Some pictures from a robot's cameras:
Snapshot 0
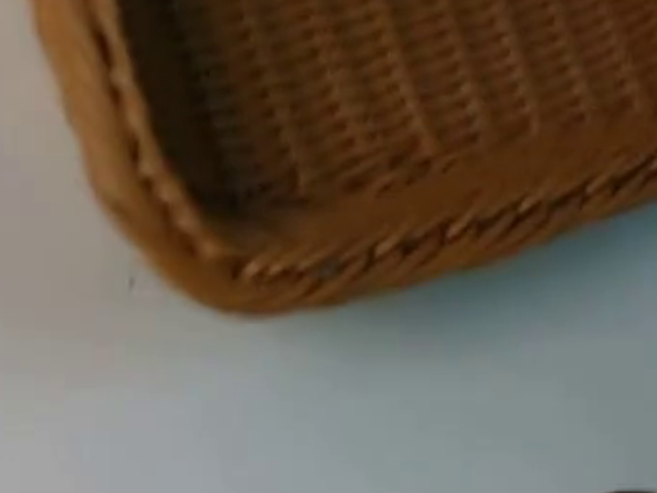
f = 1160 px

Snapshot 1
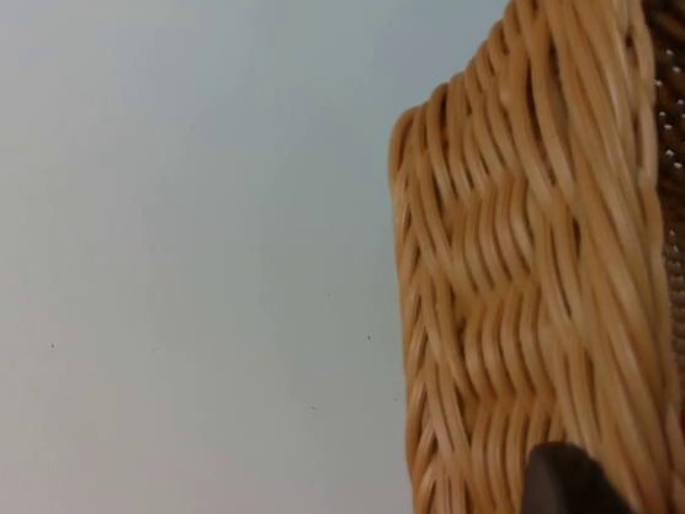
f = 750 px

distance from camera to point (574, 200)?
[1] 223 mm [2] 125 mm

[2] 125 mm

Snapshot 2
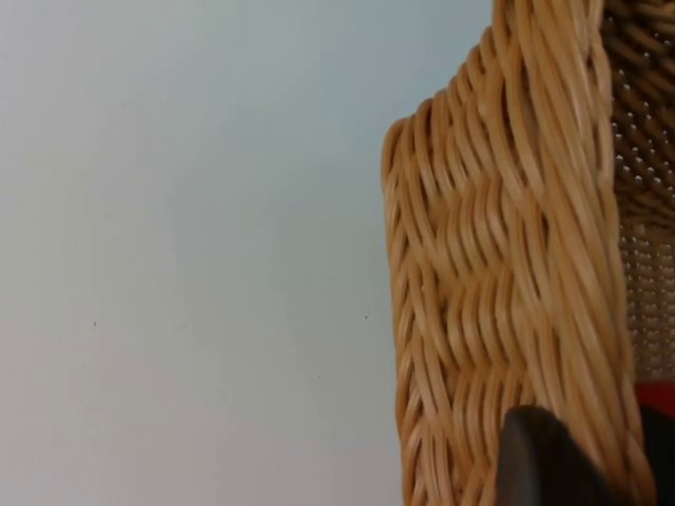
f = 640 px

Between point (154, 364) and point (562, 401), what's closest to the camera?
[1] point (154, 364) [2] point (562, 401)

[2] point (562, 401)

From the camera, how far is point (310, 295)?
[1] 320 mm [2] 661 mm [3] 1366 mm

[1] 320 mm

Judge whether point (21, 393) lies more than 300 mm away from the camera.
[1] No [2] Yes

[1] No

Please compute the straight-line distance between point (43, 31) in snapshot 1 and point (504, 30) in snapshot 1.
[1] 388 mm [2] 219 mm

[2] 219 mm

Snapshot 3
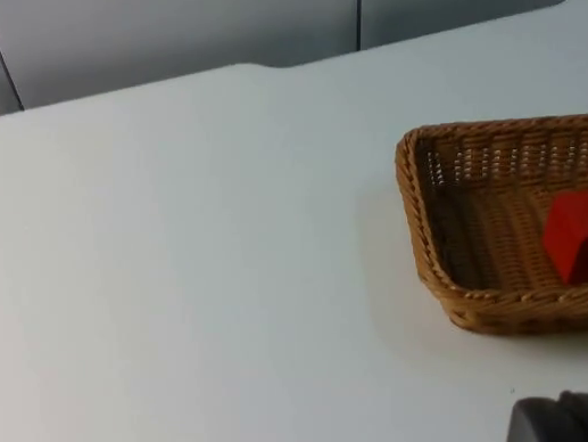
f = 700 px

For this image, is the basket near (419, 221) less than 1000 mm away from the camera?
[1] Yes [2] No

[1] Yes

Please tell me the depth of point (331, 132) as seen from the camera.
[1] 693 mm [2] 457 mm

[1] 693 mm

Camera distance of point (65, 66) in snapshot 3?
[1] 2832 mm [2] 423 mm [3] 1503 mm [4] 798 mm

[4] 798 mm

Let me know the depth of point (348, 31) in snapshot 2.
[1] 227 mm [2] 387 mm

[2] 387 mm

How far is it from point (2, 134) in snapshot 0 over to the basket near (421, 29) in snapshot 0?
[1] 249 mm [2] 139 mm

[2] 139 mm

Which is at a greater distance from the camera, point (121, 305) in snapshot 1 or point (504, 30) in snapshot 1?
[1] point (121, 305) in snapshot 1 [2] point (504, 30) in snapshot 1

[1] point (121, 305) in snapshot 1

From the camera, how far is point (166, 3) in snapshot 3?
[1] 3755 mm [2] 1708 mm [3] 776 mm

[3] 776 mm

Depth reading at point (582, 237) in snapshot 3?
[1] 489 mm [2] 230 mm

[1] 489 mm

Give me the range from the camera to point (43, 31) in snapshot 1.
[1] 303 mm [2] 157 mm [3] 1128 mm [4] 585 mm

[1] 303 mm

